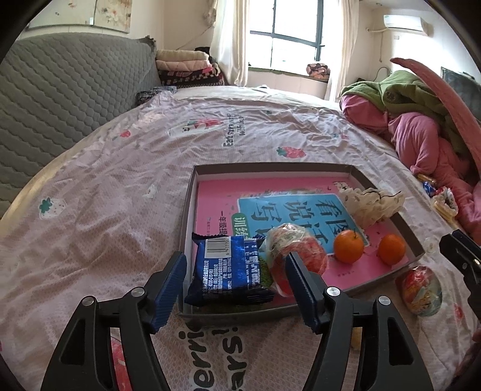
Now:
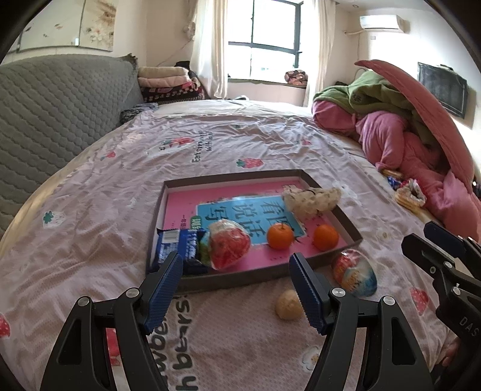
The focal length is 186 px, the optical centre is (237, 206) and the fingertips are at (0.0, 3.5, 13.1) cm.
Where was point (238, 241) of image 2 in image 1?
[317, 257]
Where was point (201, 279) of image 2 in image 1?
[267, 314]
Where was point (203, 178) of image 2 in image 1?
[243, 166]
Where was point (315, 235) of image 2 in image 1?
[381, 245]
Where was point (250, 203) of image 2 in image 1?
[304, 201]
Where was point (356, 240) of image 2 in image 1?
[418, 253]
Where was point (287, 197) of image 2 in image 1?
[350, 198]
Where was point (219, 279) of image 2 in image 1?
[290, 310]
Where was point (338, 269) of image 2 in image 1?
[410, 288]
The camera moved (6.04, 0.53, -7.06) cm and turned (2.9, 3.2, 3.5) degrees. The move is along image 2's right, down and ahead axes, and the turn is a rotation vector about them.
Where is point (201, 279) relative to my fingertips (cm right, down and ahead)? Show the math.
Match in image 1: (267, 314)
Lens distortion: too large to triangulate
Estimated depth ≈ 19.1 cm
Right of the camera ≈ -4.0 cm
Down from the camera ≈ 8.1 cm
From the fingertips = (right, down, depth) - fingertips = (-4.0, 8.1, 19.1) - (0.0, 3.5, 13.1) = (-4.0, 4.6, 6.0) cm
Between the fingers? no
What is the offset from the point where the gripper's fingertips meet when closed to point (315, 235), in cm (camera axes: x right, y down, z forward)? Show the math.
Match in image 1: (381, 245)
Lens distortion: too large to triangulate
Estimated depth ≈ 25.2 cm
Right of the camera ≈ 11.4 cm
Down from the camera ≈ 4.2 cm
From the fingertips = (right, down, depth) - fingertips = (11.4, 4.2, 25.2) - (0.0, 3.5, 13.1) = (11.4, 0.7, 12.1) cm
Between the fingers? no
